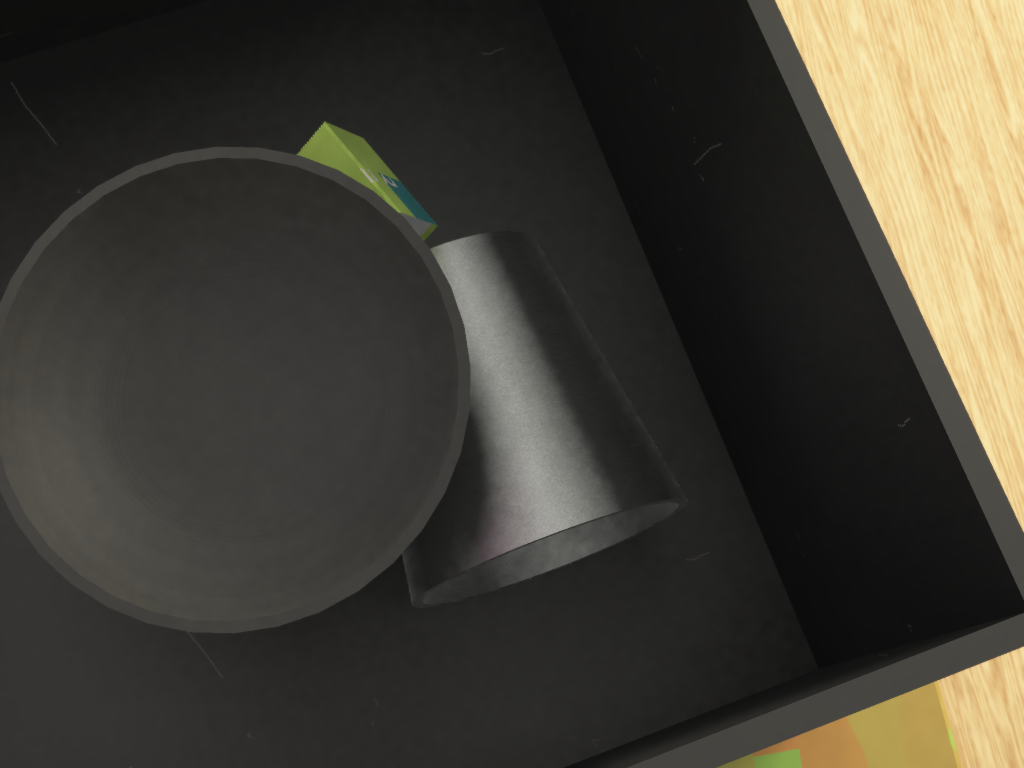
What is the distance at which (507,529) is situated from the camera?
0.36m

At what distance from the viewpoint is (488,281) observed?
389 mm

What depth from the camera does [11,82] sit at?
479mm

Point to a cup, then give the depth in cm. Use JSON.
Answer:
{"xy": [532, 435], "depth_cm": 37.0}

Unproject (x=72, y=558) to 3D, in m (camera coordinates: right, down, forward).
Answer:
(-0.110, 0.044, 0.346)

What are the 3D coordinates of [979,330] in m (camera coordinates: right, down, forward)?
(0.434, -0.050, 1.287)

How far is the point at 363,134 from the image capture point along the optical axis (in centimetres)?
47.9

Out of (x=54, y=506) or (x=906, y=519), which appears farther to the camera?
(x=54, y=506)

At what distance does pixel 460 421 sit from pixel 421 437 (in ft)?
0.06

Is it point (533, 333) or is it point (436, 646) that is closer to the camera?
point (533, 333)

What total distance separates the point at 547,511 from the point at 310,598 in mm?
65

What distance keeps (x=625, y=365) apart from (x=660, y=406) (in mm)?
18

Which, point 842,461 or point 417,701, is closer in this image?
point 842,461

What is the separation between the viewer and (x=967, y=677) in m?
1.20

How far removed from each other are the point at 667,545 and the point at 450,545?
0.10 metres

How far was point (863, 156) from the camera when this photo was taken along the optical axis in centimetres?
133.0

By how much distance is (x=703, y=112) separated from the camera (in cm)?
36.4

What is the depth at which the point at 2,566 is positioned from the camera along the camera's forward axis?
435 millimetres
